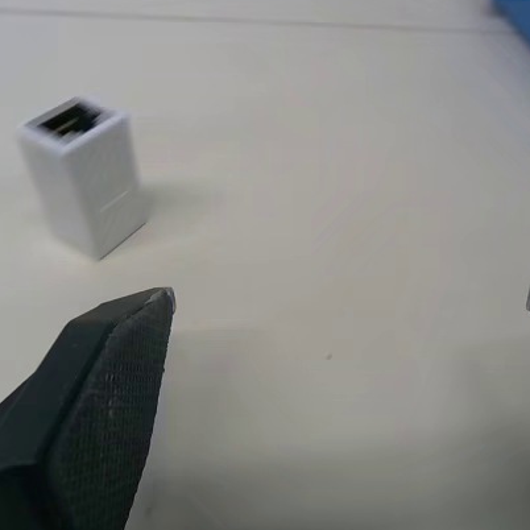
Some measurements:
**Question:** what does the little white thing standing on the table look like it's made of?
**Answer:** plastic, with some metal contacts inside

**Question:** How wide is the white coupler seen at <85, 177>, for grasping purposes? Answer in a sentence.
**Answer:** I'd estimate 2.7 cm.

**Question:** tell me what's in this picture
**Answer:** a small white block-shaped coupler with an open socket on top stands on a pale table, with a black gripper finger at the lower left and a bit of something blue in the top right corner.

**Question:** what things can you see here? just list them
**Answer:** white coupler, black gripper finger, white tabletop, bit of something blue

